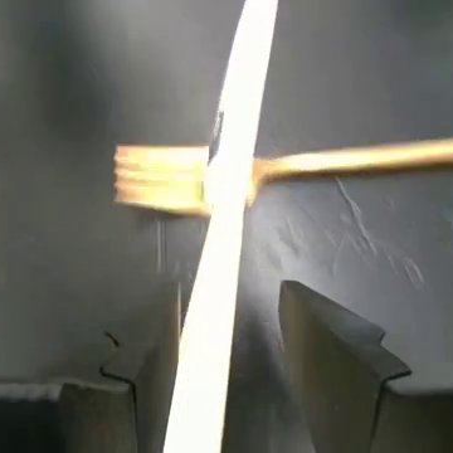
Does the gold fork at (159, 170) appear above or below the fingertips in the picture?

In the picture, the gold fork at (159, 170) is above the fingertips.

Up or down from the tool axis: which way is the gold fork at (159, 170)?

It's up.

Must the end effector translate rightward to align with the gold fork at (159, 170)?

no

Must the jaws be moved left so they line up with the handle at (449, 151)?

no

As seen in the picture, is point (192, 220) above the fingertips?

Yes.

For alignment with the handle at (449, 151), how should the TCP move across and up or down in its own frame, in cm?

Shift 8.0 cm right and 3.0 cm up.

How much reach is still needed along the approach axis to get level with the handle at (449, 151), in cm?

Looks like 4.9 cm.

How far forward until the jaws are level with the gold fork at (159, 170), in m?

0.051 m in the pointing direction.

